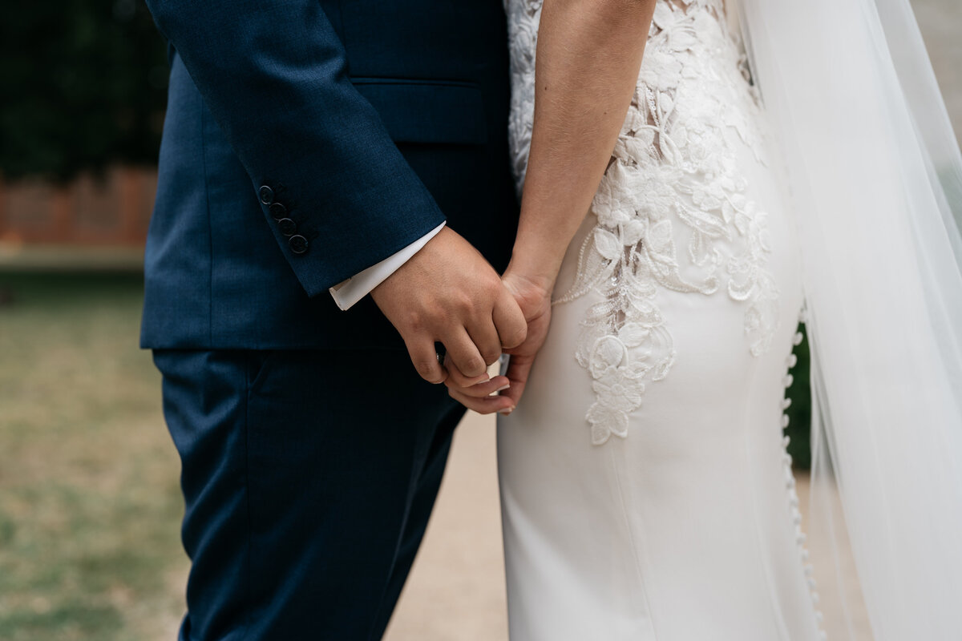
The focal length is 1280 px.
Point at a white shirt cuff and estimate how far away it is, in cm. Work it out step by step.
Pixel: (377, 273)
Edges: (335, 302), (443, 226)
Apparent span = sqrt((443 - 335)^2 + (302 - 226)^2) = 132 px
True span ≈ 10.5 cm
Depth = focal length * true span / apparent span = 1280 * 10.5 / 132 = 101.8 cm
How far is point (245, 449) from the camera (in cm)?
106.5
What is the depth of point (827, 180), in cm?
106.1
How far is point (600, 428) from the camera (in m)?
1.037
